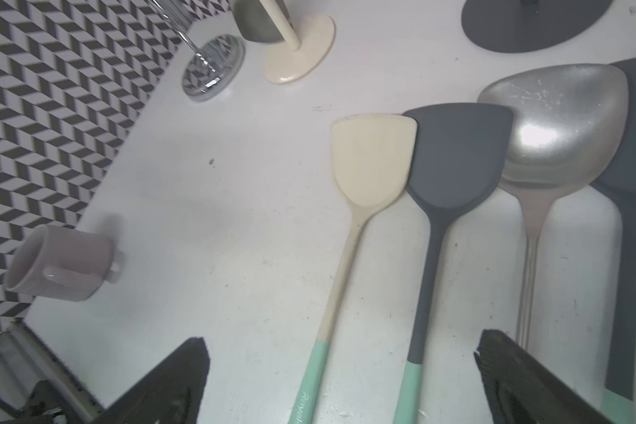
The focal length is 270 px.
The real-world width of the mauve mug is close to 103 mm.
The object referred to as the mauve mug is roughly 154 mm long.
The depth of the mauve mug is 389 mm.
